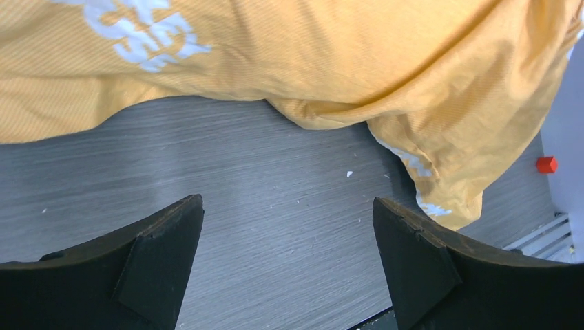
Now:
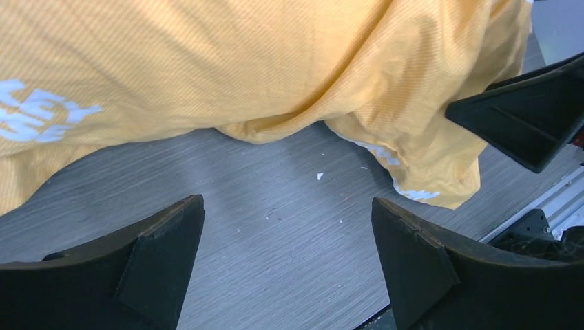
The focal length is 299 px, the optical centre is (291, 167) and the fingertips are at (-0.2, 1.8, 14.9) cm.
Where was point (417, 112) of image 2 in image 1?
[469, 126]
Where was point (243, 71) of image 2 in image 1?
[343, 51]
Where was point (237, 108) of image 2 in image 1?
[320, 84]
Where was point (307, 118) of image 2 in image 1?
[374, 109]
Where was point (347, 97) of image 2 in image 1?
[416, 97]
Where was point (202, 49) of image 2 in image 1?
[324, 20]
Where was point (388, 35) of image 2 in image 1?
[470, 49]
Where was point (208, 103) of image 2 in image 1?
[300, 72]
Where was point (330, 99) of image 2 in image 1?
[401, 95]
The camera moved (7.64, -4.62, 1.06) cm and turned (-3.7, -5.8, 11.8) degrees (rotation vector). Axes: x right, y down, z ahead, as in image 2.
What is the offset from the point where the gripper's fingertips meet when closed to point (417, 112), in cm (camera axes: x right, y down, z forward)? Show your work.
Match in image 1: (469, 126)
Lens distortion: small
Without the rotation = (469, 126) rotated by (3.7, 5.8, -11.8) degrees = (500, 61)
Disparity in x = 500 − 417 = 83 px
Pixels from centre = 500 − 291 = 209 px
Depth = (focal length × move right − pixels from centre × move ahead) / disparity = (299 × 7.64 − 209 × 1.06) / 83 = (2284.36 − 221.54) / 83 = 2062.82 / 83 = 24.9 cm
Right of the camera = (x − centre x) × depth / focal length = (417 − 291) × 24.9 / 299 = 10.5 cm
Down from the camera = (y − centre y) × depth / focal length = (112 − 167) × 24.9 / 299 = -4.6 cm
From the fingertips = (right, down, depth) − fingertips = (10.5, -4.6, 24.9) − (-0.2, 1.8, 14.9) = (10.7, -6.4, 10.0) cm
Would closing now pinch that exact spot? no
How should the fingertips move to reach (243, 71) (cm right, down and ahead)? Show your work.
Match in image 1: (343, 51)
Lens distortion: small
Without the rotation = (343, 51) rotated by (3.7, 5.8, -11.8) degrees = (348, 14)
Disparity in x = 348 − 243 = 105 px
Pixels from centre = 348 − 291 = 57 px
Depth = (focal length × move right − pixels from centre × move ahead) / disparity = (299 × 7.64 − 57 × 1.06) / 105 = (2284.36 − 60.42) / 105 = 2223.94 / 105 = 21.2 cm
Right of the camera = (x − centre x) × depth / focal length = (243 − 291) × 21.2 / 299 = -3.4 cm
Down from the camera = (y − centre y) × depth / focal length = (71 − 167) × 21.2 / 299 = -6.8 cm
From the fingertips = (right, down, depth) − fingertips = (-3.4, -6.8, 21.2) − (-0.2, 1.8, 14.9) = (-3.2, -8.6, 6.3) cm
Would closing now pinch that exact spot? no
